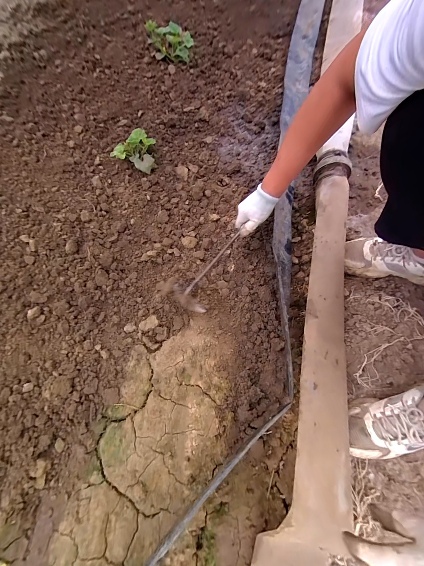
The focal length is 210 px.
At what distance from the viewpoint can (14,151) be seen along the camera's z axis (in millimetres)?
672

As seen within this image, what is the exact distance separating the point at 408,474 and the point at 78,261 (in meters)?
0.90

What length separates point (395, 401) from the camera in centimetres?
40.3

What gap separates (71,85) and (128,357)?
0.95 meters

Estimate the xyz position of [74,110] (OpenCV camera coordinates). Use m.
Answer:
(-0.465, -0.586, 0.722)

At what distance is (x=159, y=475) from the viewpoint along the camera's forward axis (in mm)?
472

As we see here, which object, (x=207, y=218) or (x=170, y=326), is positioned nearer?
(x=170, y=326)

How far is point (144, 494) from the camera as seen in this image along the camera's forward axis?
0.47 metres

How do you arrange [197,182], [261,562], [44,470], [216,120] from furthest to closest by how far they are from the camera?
1. [216,120]
2. [197,182]
3. [44,470]
4. [261,562]

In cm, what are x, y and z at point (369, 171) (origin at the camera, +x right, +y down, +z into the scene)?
(48.5, -34.4, 65.5)

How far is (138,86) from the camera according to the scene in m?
0.81

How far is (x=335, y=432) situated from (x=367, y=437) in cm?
8.6

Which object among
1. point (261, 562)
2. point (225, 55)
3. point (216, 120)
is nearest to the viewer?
point (261, 562)

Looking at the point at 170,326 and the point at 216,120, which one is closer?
the point at 170,326

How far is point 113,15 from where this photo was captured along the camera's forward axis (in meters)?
0.86

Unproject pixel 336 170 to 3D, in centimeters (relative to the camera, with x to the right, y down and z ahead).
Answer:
(33.3, -30.1, 57.0)

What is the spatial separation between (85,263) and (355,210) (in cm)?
78.6

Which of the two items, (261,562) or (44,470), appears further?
(44,470)

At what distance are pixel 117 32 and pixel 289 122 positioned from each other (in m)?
0.81

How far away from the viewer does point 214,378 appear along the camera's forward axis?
1.673 feet

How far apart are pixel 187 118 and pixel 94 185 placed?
0.43 meters

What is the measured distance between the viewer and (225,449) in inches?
17.94

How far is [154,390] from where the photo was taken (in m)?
0.51
